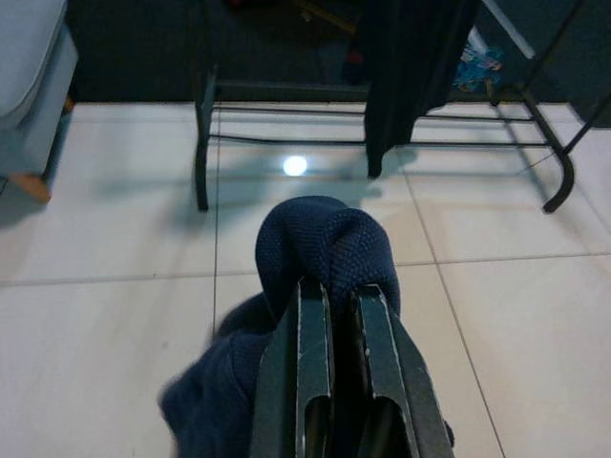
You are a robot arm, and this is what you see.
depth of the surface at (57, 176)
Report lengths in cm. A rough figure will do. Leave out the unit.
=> 100
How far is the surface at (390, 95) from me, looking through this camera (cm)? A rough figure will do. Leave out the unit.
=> 75
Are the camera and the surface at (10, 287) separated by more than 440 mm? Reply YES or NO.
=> YES
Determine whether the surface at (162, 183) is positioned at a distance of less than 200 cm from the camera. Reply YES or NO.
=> YES
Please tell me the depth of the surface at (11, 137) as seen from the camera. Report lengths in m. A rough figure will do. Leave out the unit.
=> 0.75
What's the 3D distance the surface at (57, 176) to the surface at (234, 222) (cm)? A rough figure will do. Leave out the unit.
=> 48
